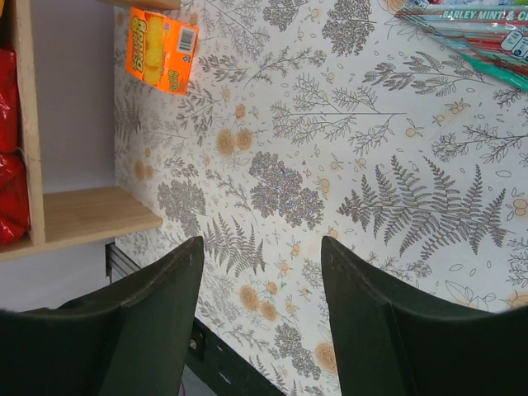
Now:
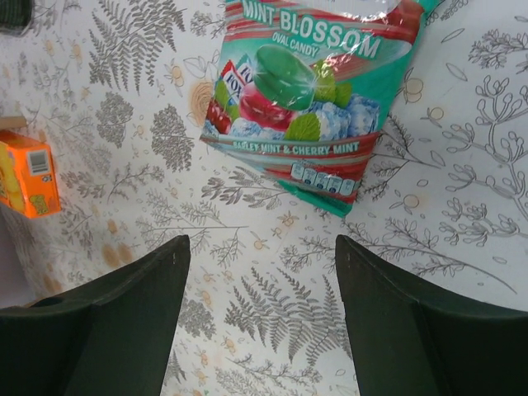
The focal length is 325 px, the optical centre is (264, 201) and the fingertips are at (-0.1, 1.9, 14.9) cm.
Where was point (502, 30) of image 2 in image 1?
out of view
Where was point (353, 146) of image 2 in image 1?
out of view
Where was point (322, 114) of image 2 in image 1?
out of view
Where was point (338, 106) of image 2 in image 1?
out of view
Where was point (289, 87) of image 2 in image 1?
out of view
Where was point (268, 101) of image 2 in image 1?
out of view
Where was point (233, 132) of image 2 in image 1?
[449, 1]
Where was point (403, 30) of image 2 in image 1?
out of view
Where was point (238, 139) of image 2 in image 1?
[452, 8]
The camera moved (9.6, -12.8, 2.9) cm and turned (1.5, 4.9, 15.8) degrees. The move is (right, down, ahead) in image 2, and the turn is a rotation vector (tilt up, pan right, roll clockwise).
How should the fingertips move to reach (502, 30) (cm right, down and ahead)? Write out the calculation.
Match in image 1: out of view, so can't triangulate
Depth ≈ 15.8 cm
Right of the camera ≈ 11.7 cm
Down from the camera ≈ -8.4 cm
Offset = (right, down, depth) - fingertips = (11.7, -8.4, 15.8) - (-0.1, 1.9, 14.9) = (11.8, -10.3, 0.9) cm
Is that point where the fingertips would close? no
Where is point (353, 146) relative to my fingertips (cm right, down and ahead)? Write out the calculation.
Match in image 1: out of view, so can't triangulate
Depth ≈ 19.4 cm
Right of the camera = (x - centre x) × depth / focal length = (353 - 264) × 19.4 / 325 = 5.3 cm
Down from the camera = (y - centre y) × depth / focal length = (146 - 201) × 19.4 / 325 = -3.3 cm
Offset = (right, down, depth) - fingertips = (5.3, -3.3, 19.4) - (-0.1, 1.9, 14.9) = (5.4, -5.2, 4.5) cm
Is that point where the fingertips would close? no
